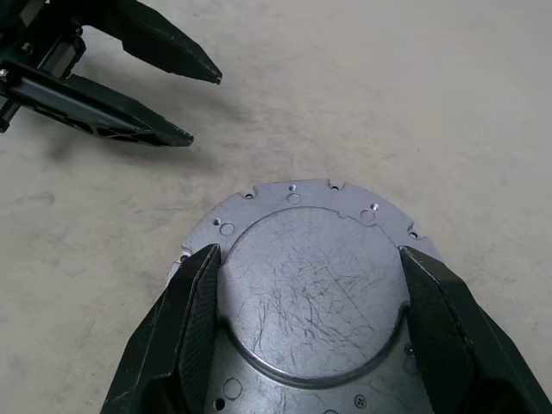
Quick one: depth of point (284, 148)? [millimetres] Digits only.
152

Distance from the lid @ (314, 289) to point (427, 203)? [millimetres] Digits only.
70

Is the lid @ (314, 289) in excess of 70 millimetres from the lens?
yes

